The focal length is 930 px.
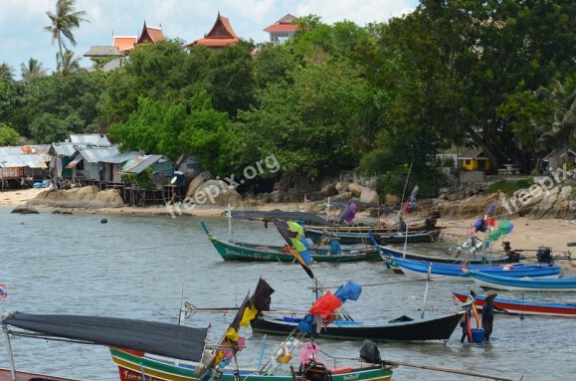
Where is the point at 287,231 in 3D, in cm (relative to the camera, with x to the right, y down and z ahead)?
(-2, 93, 2119)

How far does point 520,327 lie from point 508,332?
0.76 m

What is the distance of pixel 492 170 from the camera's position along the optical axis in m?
52.3

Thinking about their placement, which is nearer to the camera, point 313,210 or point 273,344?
point 273,344

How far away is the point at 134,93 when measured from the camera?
6851cm

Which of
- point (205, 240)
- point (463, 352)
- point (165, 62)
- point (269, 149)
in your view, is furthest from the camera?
point (165, 62)

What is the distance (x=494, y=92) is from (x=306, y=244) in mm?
29335

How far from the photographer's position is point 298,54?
73.1 m

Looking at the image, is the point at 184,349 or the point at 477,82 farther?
the point at 477,82

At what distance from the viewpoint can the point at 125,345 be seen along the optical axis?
14656 millimetres

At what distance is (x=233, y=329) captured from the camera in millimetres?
14894

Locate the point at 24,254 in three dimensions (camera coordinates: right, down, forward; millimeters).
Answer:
(-12044, 2905, 42011)

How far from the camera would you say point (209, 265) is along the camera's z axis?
37.8 metres

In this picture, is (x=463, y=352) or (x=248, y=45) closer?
(x=463, y=352)

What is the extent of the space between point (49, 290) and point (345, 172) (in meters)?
28.9

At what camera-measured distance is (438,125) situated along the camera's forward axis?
4852 cm

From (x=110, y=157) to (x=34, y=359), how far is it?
1768 inches

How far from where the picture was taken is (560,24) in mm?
47304

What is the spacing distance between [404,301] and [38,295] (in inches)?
472

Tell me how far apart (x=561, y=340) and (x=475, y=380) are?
4402 millimetres

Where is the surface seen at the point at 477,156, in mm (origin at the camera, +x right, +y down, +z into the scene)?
(11343, -2025, 56563)

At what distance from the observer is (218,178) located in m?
60.6

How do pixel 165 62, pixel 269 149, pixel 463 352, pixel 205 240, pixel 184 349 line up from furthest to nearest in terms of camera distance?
pixel 165 62 → pixel 269 149 → pixel 205 240 → pixel 463 352 → pixel 184 349
